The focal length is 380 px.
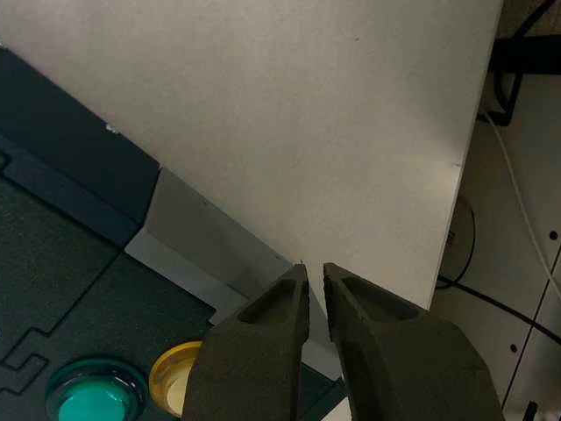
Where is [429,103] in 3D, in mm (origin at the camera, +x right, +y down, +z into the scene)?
(84, -60, 211)

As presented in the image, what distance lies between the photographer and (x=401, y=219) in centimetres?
23.6

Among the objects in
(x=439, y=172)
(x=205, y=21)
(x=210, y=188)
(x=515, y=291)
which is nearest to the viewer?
(x=205, y=21)

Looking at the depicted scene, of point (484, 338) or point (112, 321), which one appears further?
point (484, 338)

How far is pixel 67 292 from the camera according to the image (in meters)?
0.119

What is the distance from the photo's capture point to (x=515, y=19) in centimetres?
40.6

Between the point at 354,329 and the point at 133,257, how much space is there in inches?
2.77

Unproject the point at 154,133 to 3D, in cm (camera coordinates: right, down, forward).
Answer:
(-6.1, -3.7, 18.5)

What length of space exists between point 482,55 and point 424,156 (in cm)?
6.3

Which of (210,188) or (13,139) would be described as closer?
(13,139)

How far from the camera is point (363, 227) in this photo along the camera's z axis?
23.2 centimetres

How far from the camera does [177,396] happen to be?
12.8 centimetres

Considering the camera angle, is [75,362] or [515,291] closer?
[75,362]

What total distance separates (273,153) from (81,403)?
13.6 centimetres

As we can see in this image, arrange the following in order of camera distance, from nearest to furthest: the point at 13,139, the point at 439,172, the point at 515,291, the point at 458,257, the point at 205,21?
the point at 13,139 < the point at 205,21 < the point at 439,172 < the point at 515,291 < the point at 458,257

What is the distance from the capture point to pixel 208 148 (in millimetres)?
193

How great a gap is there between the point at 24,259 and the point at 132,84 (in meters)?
0.095

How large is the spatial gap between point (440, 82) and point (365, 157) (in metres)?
0.058

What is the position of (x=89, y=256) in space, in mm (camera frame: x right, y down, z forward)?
(-58, 14, 117)

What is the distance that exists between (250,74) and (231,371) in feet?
0.489

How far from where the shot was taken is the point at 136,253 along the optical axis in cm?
11.9

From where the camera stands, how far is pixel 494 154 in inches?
17.52

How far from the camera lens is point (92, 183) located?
0.380 feet
